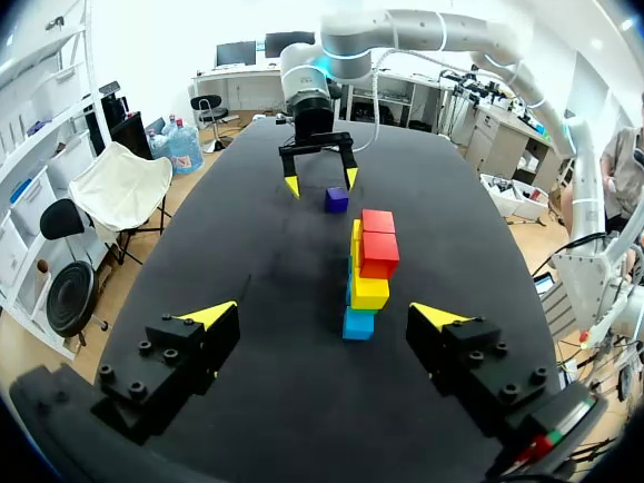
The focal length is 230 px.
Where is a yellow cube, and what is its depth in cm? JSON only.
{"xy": [369, 293], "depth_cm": 19.6}
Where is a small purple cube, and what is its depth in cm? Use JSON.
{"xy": [337, 196], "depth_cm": 39.0}
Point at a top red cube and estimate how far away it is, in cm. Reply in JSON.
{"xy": [374, 220], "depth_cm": 22.3}
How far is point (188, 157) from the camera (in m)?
1.77
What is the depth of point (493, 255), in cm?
34.5
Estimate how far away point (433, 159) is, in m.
0.59
